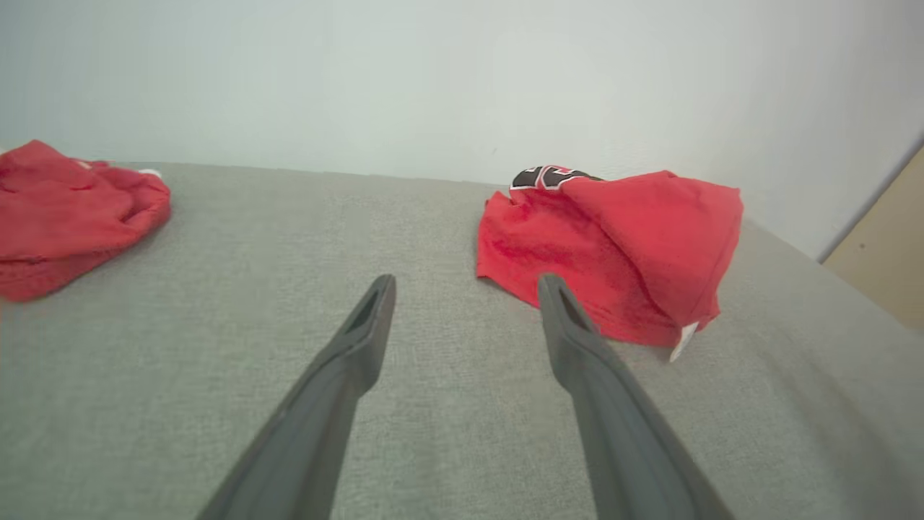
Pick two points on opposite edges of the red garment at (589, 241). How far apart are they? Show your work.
True size ≈ 18.6 cm
Endpoints: (483, 215), (723, 275)
Size in the image = √((723 - 483)² + (275 - 215)²) = 247 px
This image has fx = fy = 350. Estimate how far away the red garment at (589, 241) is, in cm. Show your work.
Distance from the camera = focal length × true size / size in the image = 350 × 18.6 / 247 = 26.4 cm
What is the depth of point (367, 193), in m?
0.386
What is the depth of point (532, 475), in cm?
18.5
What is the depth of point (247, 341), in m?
0.207
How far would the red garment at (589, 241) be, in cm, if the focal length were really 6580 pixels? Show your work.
Distance from the camera = focal length × true size / size in the image = 6580 × 18.6 / 247 = 495.5 cm
